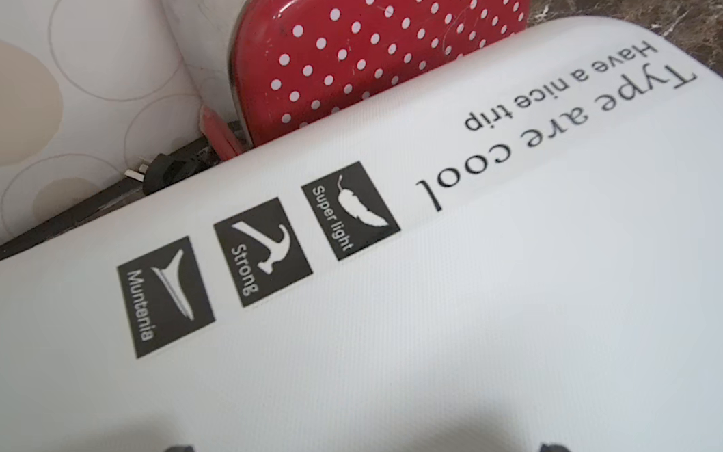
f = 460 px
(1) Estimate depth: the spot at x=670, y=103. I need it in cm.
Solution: 15.5
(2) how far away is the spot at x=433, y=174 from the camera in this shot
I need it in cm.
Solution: 14.8
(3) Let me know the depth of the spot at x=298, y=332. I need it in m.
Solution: 0.129
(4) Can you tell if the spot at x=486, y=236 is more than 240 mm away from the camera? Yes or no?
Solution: no
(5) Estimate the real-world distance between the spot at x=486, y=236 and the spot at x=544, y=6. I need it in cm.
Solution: 48.2
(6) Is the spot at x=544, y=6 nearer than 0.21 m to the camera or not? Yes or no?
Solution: no
